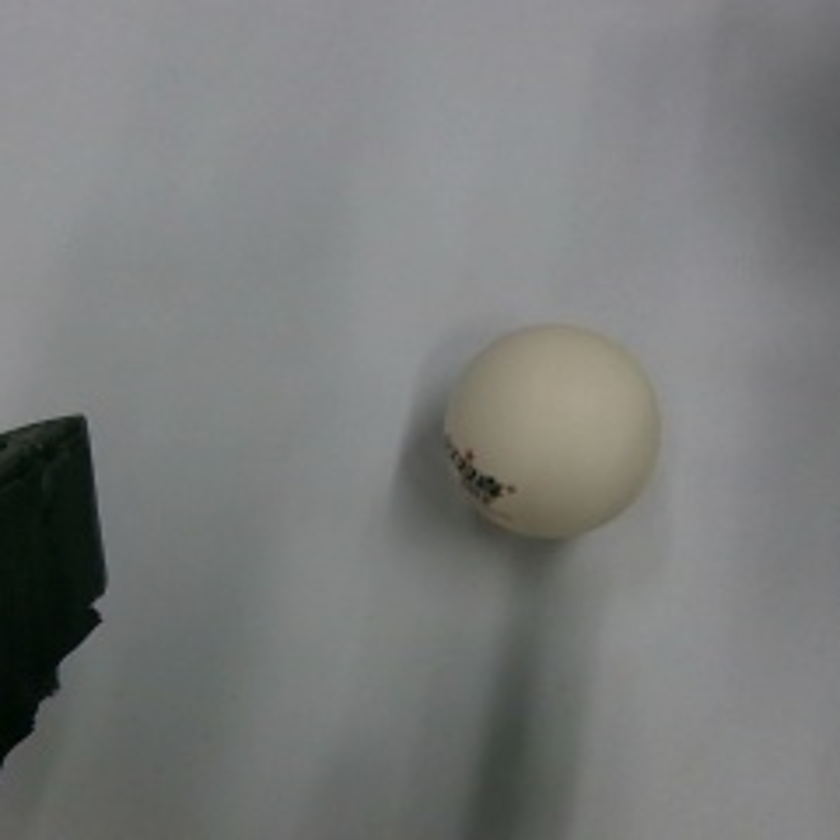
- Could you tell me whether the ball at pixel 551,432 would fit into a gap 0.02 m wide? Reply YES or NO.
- NO
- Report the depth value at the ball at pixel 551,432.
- I'd say 12.7 cm.
